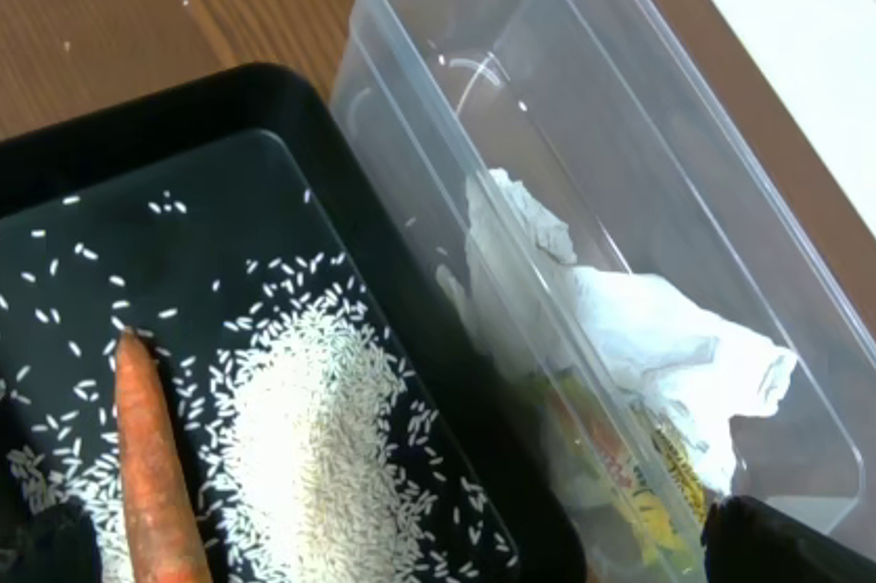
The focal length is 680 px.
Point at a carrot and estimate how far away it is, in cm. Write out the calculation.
Pixel: (172, 577)
Edge pixels: (125, 507), (186, 496)
Apparent size = √((186 - 125)² + (507 - 496)²) = 62 px
True size ≈ 2.2 cm
Depth = focal length · true size / apparent size = 680 · 2.2 / 62 = 24.1 cm
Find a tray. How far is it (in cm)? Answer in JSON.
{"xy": [149, 203], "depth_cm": 30.8}
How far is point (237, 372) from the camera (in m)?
0.297
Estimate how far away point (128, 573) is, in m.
0.260
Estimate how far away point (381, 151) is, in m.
0.308
